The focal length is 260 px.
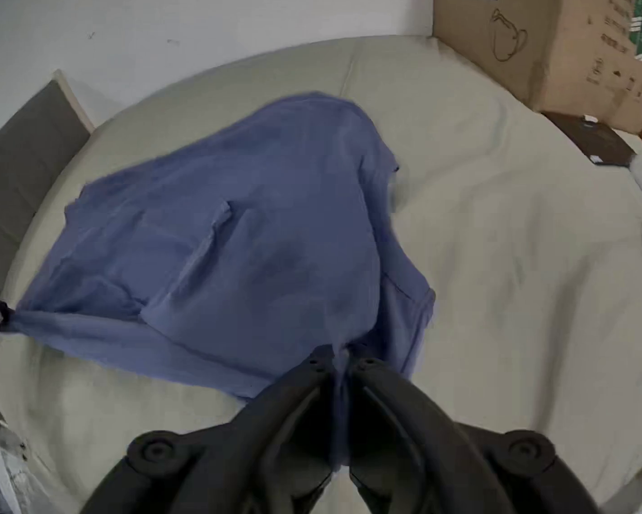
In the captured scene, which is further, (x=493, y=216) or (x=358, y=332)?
(x=493, y=216)

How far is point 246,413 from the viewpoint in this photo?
0.218 ft

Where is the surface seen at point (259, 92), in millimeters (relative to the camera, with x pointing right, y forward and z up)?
(-138, 469, 350)

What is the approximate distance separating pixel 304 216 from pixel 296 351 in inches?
4.69

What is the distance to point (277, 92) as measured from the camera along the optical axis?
1.470 feet

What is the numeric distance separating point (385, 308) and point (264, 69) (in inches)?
27.26

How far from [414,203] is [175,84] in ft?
3.276

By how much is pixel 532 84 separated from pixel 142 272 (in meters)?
0.703

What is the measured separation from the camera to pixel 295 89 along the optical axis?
1.451 ft

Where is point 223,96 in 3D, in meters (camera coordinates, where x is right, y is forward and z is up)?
(-0.236, 0.502, 0.374)

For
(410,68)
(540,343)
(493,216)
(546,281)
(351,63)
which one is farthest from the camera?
(351,63)

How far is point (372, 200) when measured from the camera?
8.99 inches

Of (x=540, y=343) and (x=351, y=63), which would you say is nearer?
(x=540, y=343)

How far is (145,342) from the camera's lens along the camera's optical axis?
0.196 m

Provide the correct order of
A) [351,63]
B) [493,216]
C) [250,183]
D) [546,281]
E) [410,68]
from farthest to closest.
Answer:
1. [351,63]
2. [410,68]
3. [250,183]
4. [493,216]
5. [546,281]

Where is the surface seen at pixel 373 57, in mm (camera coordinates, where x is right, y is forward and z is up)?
(125, 501, 496)

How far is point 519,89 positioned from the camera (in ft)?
1.118

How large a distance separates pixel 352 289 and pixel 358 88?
40.0cm

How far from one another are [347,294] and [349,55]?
647mm

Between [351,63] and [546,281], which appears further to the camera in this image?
[351,63]

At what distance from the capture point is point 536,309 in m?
0.170

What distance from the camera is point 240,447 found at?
50 mm

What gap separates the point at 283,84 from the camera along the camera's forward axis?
0.471 meters
